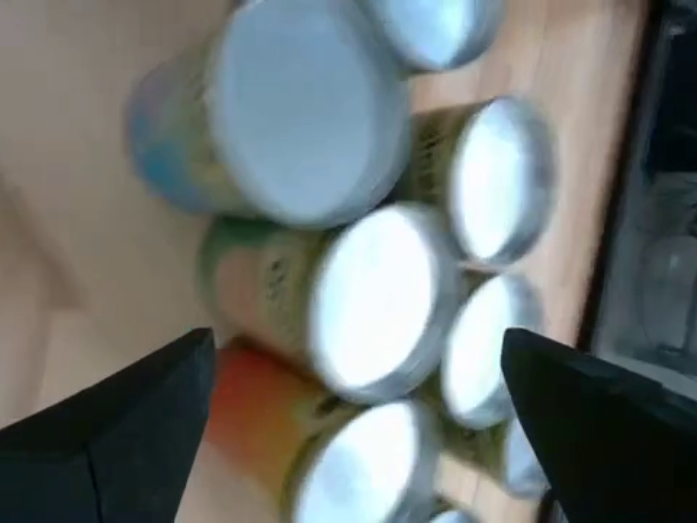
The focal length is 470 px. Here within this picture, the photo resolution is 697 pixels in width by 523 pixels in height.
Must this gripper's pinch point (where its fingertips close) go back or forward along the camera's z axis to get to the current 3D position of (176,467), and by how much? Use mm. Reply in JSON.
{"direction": "back", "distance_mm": 27}

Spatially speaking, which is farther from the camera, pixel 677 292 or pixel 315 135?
pixel 677 292

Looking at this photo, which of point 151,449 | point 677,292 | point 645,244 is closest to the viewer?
point 151,449

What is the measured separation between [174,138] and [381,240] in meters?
0.080

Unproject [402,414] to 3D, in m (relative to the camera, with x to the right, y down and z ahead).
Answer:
(0.020, 0.057, 0.177)

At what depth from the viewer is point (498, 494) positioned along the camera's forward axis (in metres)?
0.499

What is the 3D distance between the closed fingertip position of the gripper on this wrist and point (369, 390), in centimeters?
6.2

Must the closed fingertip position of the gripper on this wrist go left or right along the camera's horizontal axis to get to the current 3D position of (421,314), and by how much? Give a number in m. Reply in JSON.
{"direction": "right", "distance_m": 0.023}

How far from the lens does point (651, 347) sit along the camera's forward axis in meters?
2.757

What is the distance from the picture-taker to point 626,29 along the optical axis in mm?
522

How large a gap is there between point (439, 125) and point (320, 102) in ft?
0.233

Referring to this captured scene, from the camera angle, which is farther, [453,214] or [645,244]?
[645,244]

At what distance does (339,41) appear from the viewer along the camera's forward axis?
0.463ft

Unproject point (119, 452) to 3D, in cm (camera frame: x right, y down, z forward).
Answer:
(-3.2, 2.6, 6.3)

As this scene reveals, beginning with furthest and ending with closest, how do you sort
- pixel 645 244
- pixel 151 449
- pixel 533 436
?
1. pixel 645 244
2. pixel 533 436
3. pixel 151 449

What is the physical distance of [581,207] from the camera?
1.682ft

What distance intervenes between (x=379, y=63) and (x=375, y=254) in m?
0.062

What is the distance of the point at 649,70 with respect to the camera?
539 mm

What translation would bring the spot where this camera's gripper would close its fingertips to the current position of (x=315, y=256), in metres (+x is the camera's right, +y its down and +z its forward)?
(-0.016, -0.021, 0.049)

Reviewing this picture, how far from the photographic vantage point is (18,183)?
20.3 cm

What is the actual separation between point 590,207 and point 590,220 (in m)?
0.014

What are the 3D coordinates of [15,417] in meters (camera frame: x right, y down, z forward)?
(-0.162, 0.076, 0.218)

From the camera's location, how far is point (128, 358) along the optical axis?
246 millimetres

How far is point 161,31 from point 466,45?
14.4 centimetres

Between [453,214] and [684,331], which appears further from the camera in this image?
[684,331]

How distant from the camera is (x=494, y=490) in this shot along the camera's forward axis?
1.613 ft

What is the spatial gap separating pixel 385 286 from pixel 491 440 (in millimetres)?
110
